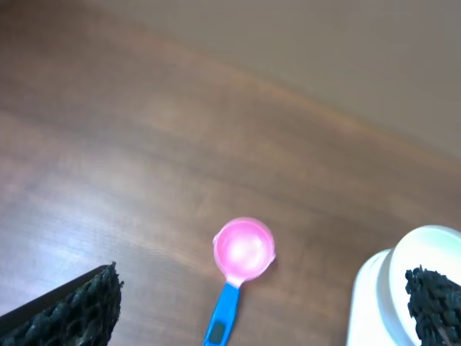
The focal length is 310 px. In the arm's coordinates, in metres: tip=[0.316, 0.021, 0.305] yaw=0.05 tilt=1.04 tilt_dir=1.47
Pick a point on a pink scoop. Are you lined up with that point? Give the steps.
Pink scoop: pixel (244, 244)
Spot straight below the gripper: (201, 345)
Gap right in the picture ≈ 0.041 m
Gap up in the picture ≈ 0.121 m
Picture right, in the arm's axes = (cos(yaw), sin(yaw)) = (cos(0.05), sin(0.05)) = (0.999, 0.050)
Picture up, in the arm's axes = (-sin(yaw), cos(yaw)) = (-0.050, 0.999)
Move = gap right * picture right + gap up * picture up = 0.041 * (0.999, 0.050) + 0.121 * (-0.050, 0.999) = (0.035, 0.123) m
New position = tip + move = (0.316, 0.021) + (0.035, 0.123) = (0.351, 0.144) m
Distance to move = sqrt(0.035^2 + 0.123^2) = 0.128 m
Lined up (within 0.02 m)? 0.128 >= 0.02, so no
